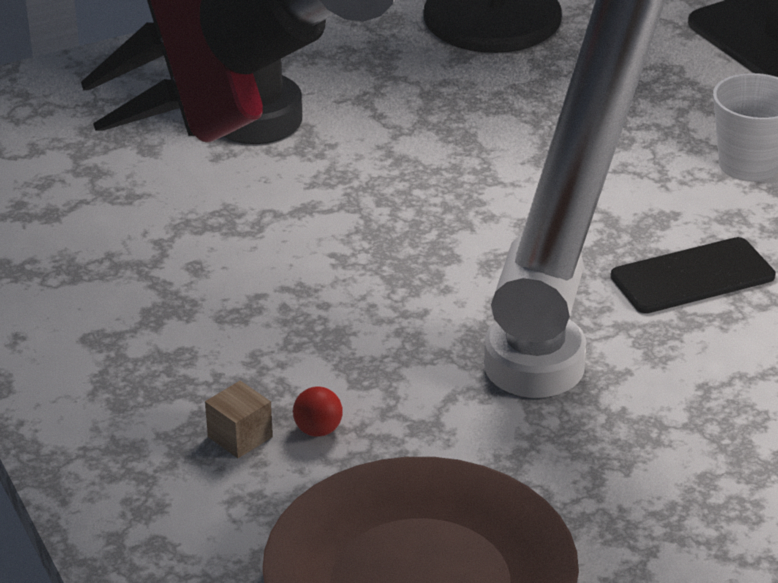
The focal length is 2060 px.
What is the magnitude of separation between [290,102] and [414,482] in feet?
1.850

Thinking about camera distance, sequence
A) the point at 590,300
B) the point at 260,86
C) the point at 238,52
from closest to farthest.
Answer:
1. the point at 238,52
2. the point at 590,300
3. the point at 260,86

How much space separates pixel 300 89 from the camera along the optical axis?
2117 mm

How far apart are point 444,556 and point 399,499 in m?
0.069

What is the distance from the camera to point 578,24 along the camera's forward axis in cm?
228.4

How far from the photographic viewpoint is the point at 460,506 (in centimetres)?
164.8

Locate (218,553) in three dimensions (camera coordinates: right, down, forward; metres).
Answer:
(-0.134, 0.206, 1.620)

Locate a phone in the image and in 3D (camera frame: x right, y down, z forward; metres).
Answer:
[692,275], at (0.279, -0.015, 1.896)

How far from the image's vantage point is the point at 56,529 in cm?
164.3

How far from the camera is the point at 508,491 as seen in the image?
1645 mm

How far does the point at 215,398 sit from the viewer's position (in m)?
1.711

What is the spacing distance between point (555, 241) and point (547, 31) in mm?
613

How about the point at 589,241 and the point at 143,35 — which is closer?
the point at 143,35

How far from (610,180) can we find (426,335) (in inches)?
12.17

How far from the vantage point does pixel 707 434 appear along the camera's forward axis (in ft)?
5.675

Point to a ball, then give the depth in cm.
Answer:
[317,411], 170.4 cm

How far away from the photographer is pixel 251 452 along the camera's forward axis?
1716 mm

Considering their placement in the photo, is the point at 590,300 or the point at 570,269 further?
the point at 590,300

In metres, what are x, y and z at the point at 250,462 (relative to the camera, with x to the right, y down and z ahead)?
(-0.115, 0.142, 1.705)
